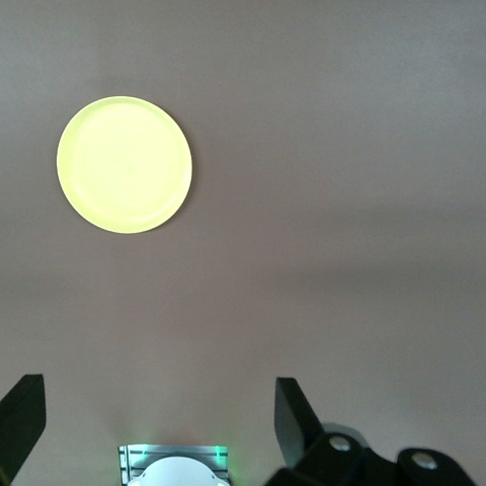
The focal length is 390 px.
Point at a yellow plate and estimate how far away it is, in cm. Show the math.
Position in the image: (123, 154)
Opposite edges: (124, 96), (124, 232)
Size in the image = 232 - 96 = 136 px
Real size: about 18.5 cm
Depth = focal length * real size / size in the image = 390 * 18.5 / 136 = 53.1 cm
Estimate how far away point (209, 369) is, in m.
0.641
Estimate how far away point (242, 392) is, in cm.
65.3
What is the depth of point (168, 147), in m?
0.536
